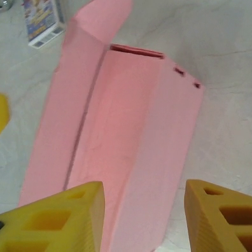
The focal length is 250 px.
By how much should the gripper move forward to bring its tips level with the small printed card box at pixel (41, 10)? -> Approximately 29 cm.
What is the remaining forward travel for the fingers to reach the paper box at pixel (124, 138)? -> Approximately 5 cm.
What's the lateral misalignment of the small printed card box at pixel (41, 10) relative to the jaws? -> 14 cm left.
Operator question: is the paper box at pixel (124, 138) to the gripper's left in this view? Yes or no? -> Yes.
